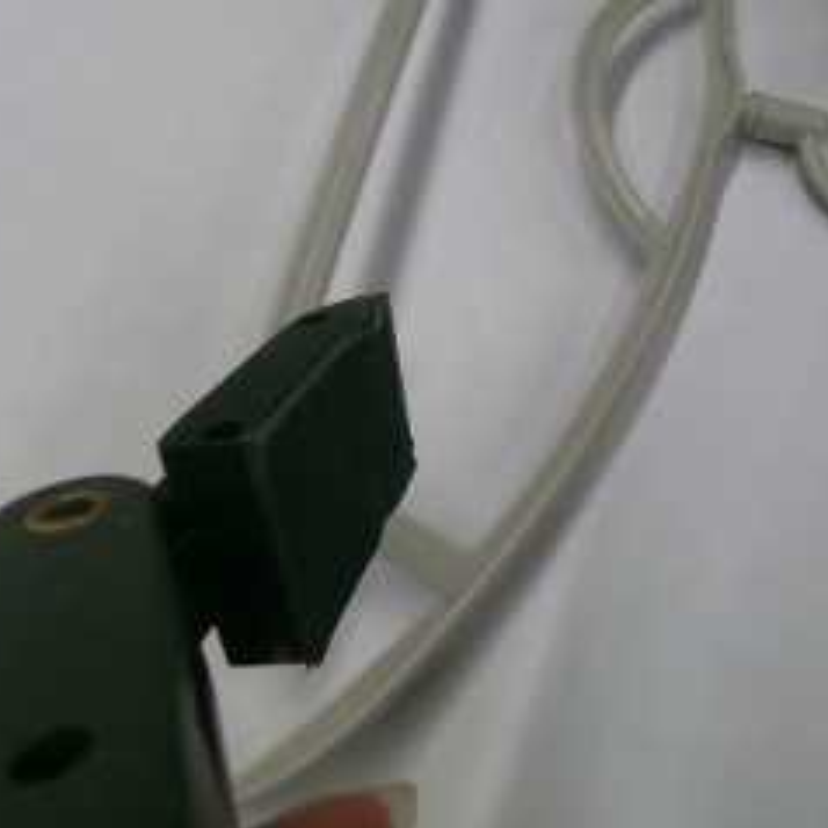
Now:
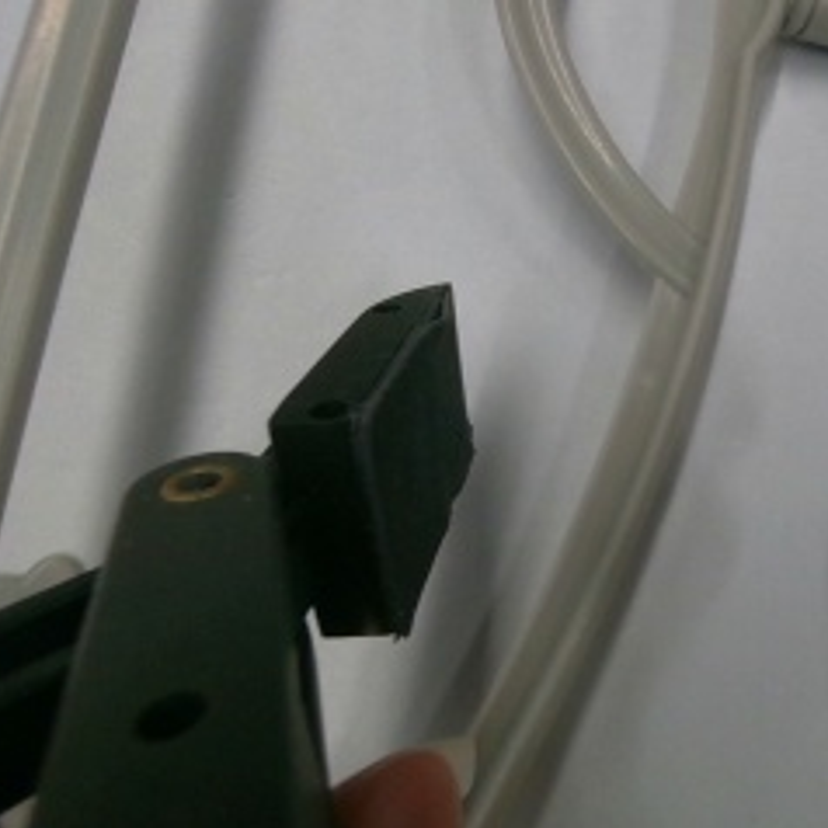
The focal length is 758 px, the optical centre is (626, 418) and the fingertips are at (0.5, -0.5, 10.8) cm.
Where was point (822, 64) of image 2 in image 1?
[768, 154]
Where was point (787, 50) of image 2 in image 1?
[746, 145]
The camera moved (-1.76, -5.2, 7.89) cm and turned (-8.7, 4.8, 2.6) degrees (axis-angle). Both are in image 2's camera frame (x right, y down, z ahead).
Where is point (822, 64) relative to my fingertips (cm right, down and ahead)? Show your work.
Match in image 1: (768, 154)
Lens distortion: small
Corrected for the turn = (768, 154) rotated by (8.7, -4.8, -2.6) degrees = (695, 16)
Parallax in x = 695 - 822 = -127 px
Pixels from centre = 695 - 626 = 69 px
Depth = (focal length × move right - pixels from centre × move ahead) / parallax = (758 × (-1.76) - 69 × 7.89) / (-127) = (-1334.08 - 544.41) / (-127) = -1878.49 / (-127) = 14.8 cm
Right of the camera = (x - centre x) × depth / focal length = (822 - 626) × 14.8 / 758 = 3.8 cm
Down from the camera = (y - centre y) × depth / focal length = (64 - 418) × 14.8 / 758 = -6.9 cm
From the fingertips = (right, down, depth) - fingertips = (3.8, -6.9, 14.8) - (0.5, -0.5, 10.8) = (3.3, -6.4, 4.0) cm
Between the fingers? no
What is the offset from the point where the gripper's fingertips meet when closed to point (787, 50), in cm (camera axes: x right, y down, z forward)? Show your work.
Match in image 1: (746, 145)
Lens distortion: small
Corrected for the turn = (746, 145) rotated by (8.7, -4.8, -2.6) degrees = (672, 6)
Parallax in x = 672 - 787 = -115 px
Pixels from centre = 672 - 626 = 46 px
Depth = (focal length × move right - pixels from centre × move ahead) / parallax = (758 × (-1.76) - 46 × 7.89) / (-115) = (-1334.08 - 362.94) / (-115) = -1697.02 / (-115) = 14.8 cm
Right of the camera = (x - centre x) × depth / focal length = (787 - 626) × 14.8 / 758 = 3.1 cm
Down from the camera = (y - centre y) × depth / focal length = (50 - 418) × 14.8 / 758 = -7.2 cm
From the fingertips = (right, down, depth) - fingertips = (3.1, -7.2, 14.8) - (0.5, -0.5, 10.8) = (2.6, -6.7, 4.0) cm
Between the fingers? no
